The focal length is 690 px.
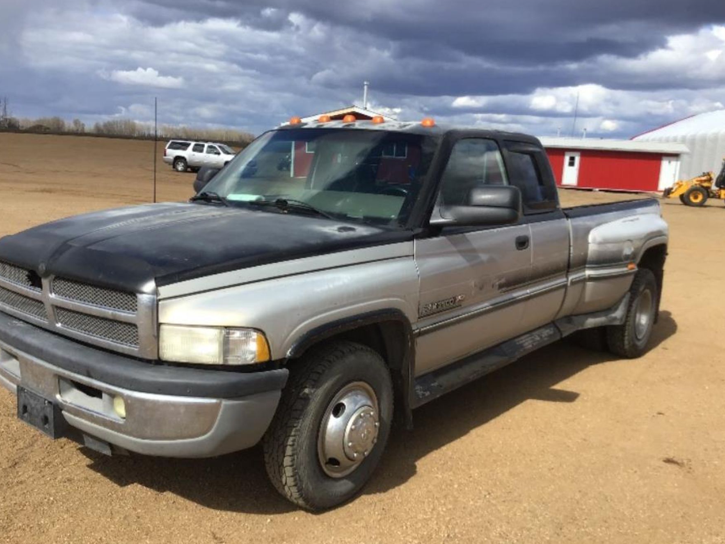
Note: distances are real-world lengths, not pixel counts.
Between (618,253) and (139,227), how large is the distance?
408cm

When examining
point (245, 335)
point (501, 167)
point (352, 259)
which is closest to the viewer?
point (245, 335)

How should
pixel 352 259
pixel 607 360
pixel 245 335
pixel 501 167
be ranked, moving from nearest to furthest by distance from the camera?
pixel 245 335
pixel 352 259
pixel 501 167
pixel 607 360

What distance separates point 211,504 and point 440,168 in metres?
2.26

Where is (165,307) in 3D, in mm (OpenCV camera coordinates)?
(-806, 146, 2823)

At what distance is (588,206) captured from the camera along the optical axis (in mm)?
5972

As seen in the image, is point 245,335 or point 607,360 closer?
point 245,335

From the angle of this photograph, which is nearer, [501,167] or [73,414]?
[73,414]

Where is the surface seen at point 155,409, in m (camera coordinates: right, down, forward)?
(-0.85, 0.56, 2.82)

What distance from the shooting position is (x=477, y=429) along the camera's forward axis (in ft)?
15.2

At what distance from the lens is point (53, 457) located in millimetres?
3819

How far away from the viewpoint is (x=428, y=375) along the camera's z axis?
415 cm

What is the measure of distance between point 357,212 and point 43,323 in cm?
174

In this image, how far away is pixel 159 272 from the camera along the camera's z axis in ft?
9.32

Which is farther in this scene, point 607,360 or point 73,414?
point 607,360

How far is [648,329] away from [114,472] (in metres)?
5.09

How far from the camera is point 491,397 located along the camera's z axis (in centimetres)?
530

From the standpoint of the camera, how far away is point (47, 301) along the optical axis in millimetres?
3198

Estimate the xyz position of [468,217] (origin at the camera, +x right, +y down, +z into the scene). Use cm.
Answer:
(59, -30, 384)

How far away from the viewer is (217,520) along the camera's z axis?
333 cm

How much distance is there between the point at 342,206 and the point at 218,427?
1626 mm

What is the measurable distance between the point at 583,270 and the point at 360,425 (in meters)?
2.95

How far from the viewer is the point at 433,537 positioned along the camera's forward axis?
10.8 feet
